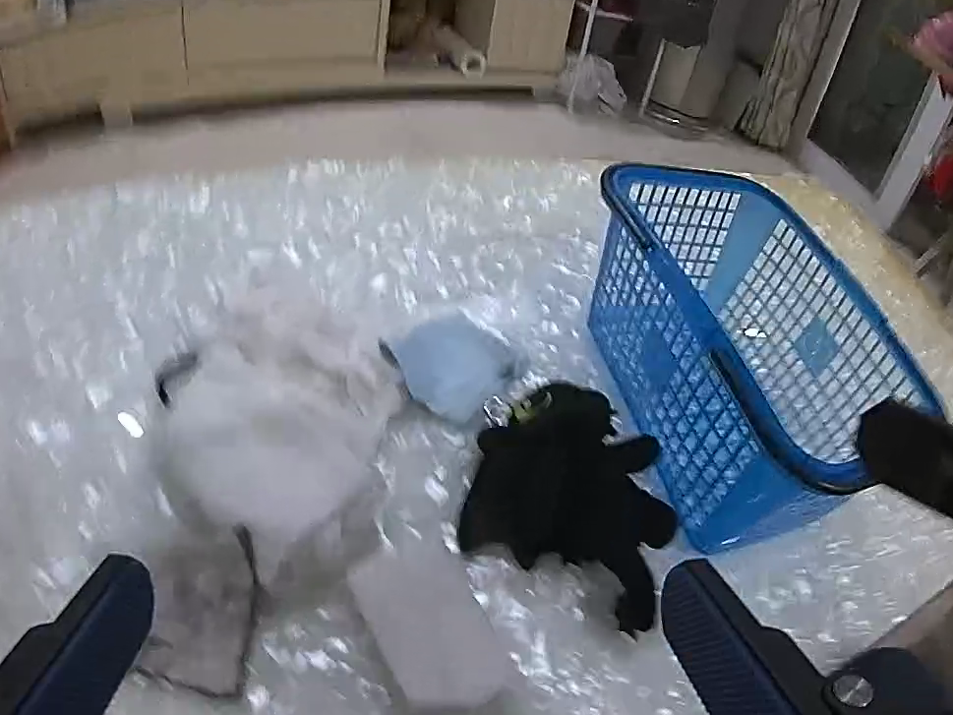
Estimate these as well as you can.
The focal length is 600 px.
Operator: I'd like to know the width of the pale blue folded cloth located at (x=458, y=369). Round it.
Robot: 8 cm
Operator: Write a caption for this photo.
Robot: A gripper reaches over a shiny white surface with a plastic basket, a black plush-like item and some cloths.
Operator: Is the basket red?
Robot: No, the basket is blue.
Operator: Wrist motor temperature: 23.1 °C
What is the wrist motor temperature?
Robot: 23.1 °C
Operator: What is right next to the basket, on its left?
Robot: The black plush-like item
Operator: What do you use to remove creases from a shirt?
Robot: An iron
